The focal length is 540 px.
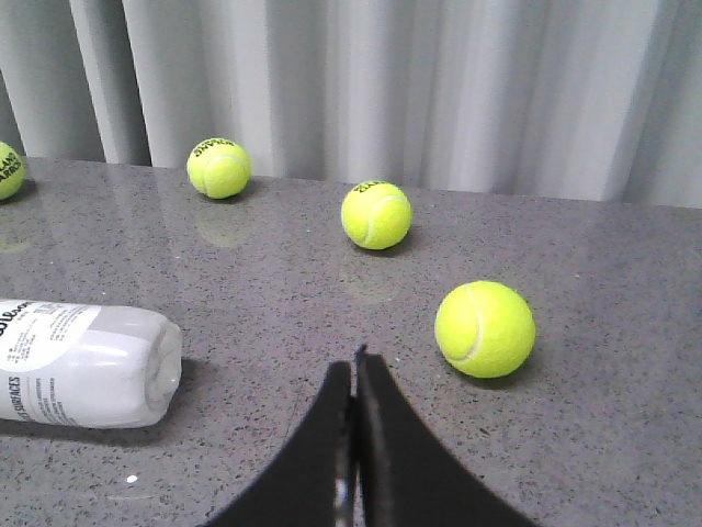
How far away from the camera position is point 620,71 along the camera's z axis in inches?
22.44

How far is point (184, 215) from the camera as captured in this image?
0.581 meters

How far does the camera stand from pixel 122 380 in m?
0.306

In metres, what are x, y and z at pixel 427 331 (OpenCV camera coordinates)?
(0.063, 0.063, 0.427)

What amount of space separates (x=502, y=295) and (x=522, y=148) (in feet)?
1.131

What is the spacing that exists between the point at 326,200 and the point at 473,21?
0.245 metres

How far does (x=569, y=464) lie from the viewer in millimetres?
325

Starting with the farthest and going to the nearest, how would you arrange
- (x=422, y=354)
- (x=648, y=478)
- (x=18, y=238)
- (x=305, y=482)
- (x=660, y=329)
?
(x=18, y=238) > (x=660, y=329) > (x=422, y=354) > (x=648, y=478) > (x=305, y=482)

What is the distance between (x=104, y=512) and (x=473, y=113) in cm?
51.8

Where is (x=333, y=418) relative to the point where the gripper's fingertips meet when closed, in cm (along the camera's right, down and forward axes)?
(-0.5, -0.5, -2.9)

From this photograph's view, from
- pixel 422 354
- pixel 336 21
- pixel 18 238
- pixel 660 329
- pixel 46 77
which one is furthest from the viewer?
pixel 46 77

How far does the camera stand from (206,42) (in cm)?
63.5

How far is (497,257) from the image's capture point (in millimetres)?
522

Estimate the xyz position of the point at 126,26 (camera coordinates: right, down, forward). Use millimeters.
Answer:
(-259, -262, 638)

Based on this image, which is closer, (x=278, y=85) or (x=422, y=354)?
(x=422, y=354)

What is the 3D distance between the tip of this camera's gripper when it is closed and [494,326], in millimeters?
255

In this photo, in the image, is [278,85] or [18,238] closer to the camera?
[18,238]

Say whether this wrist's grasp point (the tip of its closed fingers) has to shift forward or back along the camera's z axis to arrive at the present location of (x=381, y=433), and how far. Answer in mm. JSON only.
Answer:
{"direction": "back", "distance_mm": 33}

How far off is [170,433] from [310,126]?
431mm

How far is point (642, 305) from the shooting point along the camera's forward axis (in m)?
0.460

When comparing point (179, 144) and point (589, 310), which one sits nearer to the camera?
point (589, 310)

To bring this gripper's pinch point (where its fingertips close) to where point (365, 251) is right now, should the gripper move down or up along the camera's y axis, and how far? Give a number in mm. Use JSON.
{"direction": "up", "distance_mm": 31}

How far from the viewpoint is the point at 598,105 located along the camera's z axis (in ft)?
1.958

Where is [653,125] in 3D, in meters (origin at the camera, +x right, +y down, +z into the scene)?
(0.350, -0.143, 0.624)

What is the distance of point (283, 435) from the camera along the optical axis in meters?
0.339

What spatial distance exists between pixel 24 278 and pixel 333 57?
390 millimetres

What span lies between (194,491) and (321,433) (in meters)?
0.260
